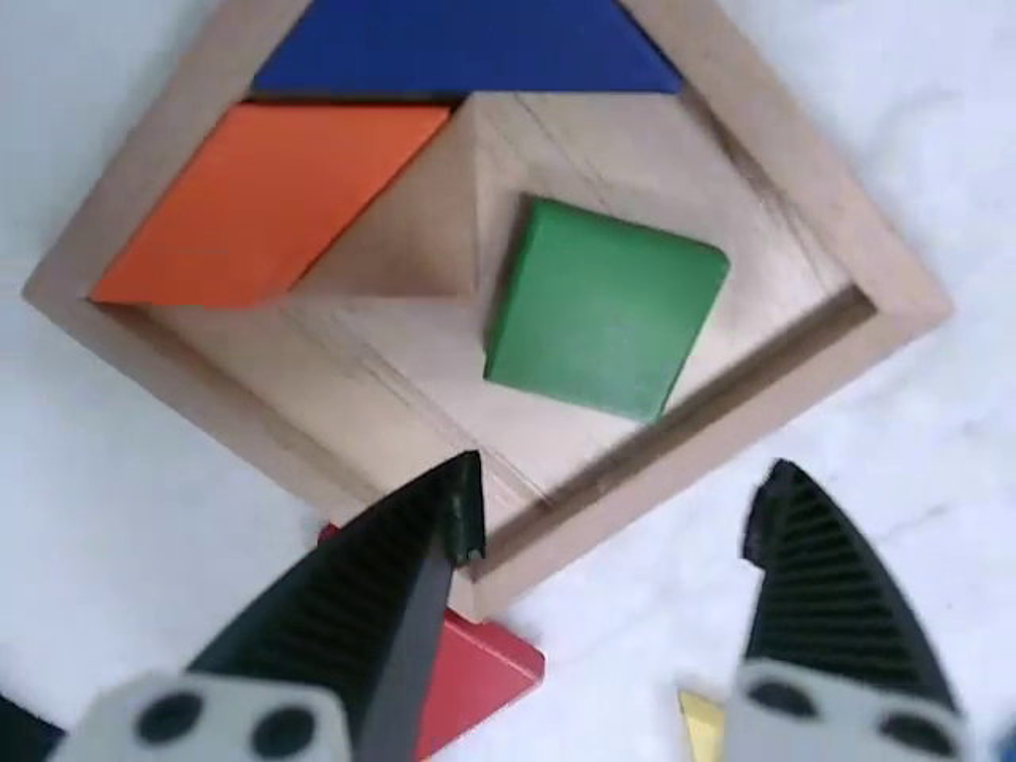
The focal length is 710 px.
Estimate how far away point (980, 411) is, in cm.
14.6
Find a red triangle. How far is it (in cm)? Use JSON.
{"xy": [477, 677], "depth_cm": 18.0}
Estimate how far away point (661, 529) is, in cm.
16.4
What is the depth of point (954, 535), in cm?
16.2
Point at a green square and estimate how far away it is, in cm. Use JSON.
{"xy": [605, 305], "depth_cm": 12.7}
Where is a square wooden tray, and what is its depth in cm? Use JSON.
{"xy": [826, 373], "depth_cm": 13.4}
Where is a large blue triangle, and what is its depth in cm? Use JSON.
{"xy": [461, 45], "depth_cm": 10.9}
